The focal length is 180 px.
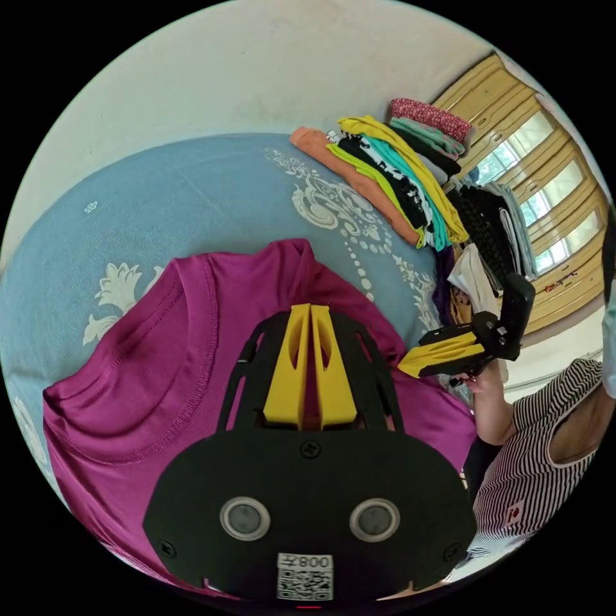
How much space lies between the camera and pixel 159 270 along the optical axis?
0.549 feet

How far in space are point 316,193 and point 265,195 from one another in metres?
0.134

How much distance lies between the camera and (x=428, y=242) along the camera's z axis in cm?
41.9

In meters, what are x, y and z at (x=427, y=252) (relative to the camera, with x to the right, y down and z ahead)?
(0.395, -0.208, 0.517)

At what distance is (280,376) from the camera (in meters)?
0.075

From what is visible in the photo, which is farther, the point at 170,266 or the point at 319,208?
the point at 319,208

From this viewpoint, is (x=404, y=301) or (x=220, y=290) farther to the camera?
(x=404, y=301)

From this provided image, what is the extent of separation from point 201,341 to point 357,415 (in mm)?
159

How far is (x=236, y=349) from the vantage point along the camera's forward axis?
175 mm

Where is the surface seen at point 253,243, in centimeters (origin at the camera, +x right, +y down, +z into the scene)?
(-8.1, -10.1, 24.1)

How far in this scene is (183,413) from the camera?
5.10 inches

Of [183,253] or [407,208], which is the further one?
[407,208]

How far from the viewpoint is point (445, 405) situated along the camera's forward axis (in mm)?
300

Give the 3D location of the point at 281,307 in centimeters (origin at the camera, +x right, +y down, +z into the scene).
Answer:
(-3.4, -0.7, 20.8)

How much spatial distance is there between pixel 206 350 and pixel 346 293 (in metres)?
0.198

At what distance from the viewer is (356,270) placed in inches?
12.37

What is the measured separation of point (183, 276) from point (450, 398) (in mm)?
527

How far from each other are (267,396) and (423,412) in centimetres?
33.7

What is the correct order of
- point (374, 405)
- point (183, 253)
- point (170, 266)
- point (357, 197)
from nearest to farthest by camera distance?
point (374, 405) → point (170, 266) → point (183, 253) → point (357, 197)

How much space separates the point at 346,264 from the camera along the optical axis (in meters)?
0.308

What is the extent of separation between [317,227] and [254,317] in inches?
8.54

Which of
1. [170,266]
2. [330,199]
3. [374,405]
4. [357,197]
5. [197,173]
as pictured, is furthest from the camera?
[357,197]

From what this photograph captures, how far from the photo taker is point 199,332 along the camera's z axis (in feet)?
0.526
